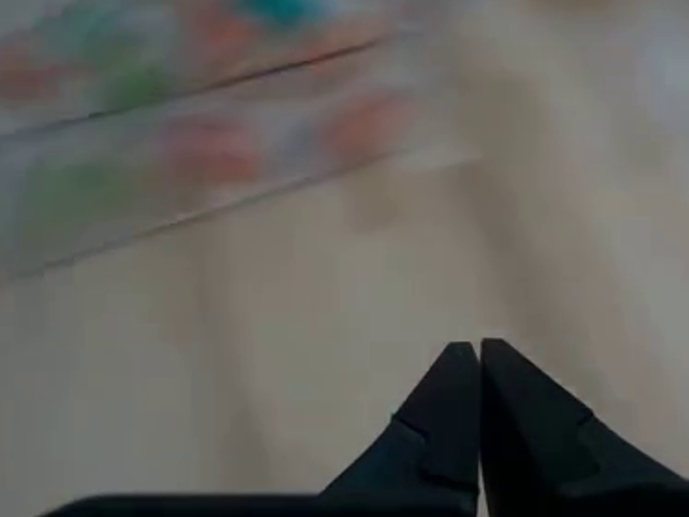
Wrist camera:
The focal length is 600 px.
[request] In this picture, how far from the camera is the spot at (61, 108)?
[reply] I'd estimate 30.2 cm.
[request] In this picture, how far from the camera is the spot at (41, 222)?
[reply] I'd estimate 27.3 cm.
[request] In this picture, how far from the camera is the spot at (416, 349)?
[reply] I'd estimate 25.1 cm.
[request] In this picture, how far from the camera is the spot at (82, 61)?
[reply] I'd estimate 31.6 cm.
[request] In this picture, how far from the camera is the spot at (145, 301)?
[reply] I'd estimate 25.8 cm.
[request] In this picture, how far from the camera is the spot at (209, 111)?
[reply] I'd estimate 30.4 cm.
